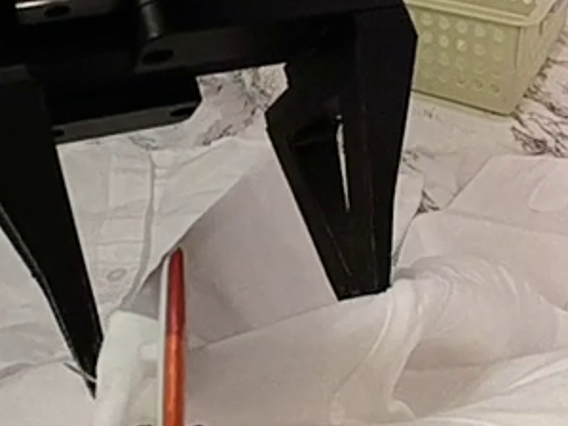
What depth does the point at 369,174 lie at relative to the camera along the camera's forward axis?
16.0 centimetres

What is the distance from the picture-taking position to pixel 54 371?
0.309m

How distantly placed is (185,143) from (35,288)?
0.174m

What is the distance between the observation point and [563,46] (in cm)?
57.7

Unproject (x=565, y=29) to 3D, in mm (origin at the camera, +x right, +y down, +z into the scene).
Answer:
(292, -173, 602)

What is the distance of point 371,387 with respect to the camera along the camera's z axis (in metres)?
0.155

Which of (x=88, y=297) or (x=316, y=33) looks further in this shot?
(x=316, y=33)

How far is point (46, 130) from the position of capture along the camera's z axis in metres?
0.126

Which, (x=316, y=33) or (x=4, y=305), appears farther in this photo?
(x=4, y=305)

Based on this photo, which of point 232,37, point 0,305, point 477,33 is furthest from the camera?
point 477,33

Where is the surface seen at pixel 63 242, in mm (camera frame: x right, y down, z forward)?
(-46, 7, 131)

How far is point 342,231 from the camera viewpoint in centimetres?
18.4

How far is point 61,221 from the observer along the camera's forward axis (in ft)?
0.427

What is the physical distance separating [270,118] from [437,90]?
0.341 m

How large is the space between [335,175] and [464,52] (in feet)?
1.073

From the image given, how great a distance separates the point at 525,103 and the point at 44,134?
0.460m

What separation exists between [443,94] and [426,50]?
0.130ft

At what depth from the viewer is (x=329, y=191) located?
7.46 inches

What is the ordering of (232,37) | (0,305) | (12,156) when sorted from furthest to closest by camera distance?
(0,305), (232,37), (12,156)

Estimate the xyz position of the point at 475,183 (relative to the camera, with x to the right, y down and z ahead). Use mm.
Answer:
(131, -17, 431)

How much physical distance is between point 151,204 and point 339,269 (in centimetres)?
27.2

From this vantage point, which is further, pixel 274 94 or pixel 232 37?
pixel 274 94

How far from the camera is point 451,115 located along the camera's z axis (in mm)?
500
